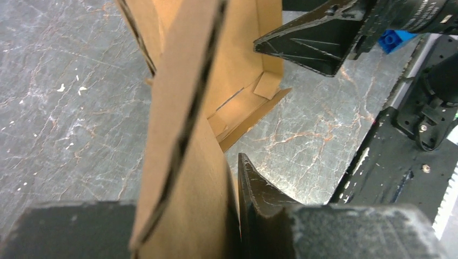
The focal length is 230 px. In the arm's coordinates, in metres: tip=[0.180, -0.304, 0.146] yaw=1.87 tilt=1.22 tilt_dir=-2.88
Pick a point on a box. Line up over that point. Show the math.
Box: pixel (243, 93)
Going straight down, the gripper lands at: (220, 183)
Gap right in the image ≈ 0.030 m
Gap up in the image ≈ 0.118 m
Image right, in the arm's axes = (cos(yaw), sin(yaw)) = (cos(1.87), sin(1.87)) = (-0.295, 0.956)
Image up, in the arm's axes = (-sin(yaw), cos(yaw)) = (-0.956, -0.295)
Move = gap right × image right + gap up × image up = 0.030 × (-0.295, 0.956) + 0.118 × (-0.956, -0.295) = (-0.122, -0.006) m
New position = tip + move = (0.180, -0.304) + (-0.122, -0.006) = (0.058, -0.310) m
Distance to move = √((-0.122)² + (-0.006)²) = 0.122 m
Lined up before moving (within 0.02 m)? 0.122 ≥ 0.02, so no
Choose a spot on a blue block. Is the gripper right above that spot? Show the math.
Blue block: pixel (395, 38)
Going straight down, the gripper lands at: (220, 183)
Gap right in the image ≈ 0.257 m
Gap up in the image ≈ 0.210 m
Image right, in the arm's axes = (cos(yaw), sin(yaw)) = (cos(1.87), sin(1.87)) = (-0.295, 0.956)
Image up, in the arm's axes = (-sin(yaw), cos(yaw)) = (-0.956, -0.295)
Move = gap right × image right + gap up × image up = 0.257 × (-0.295, 0.956) + 0.210 × (-0.956, -0.295) = (-0.277, 0.184) m
New position = tip + move = (0.180, -0.304) + (-0.277, 0.184) = (-0.097, -0.120) m
Distance to move = √((-0.277)² + 0.184²) = 0.333 m
Lined up (within 0.02 m)? 0.333 ≥ 0.02, so no
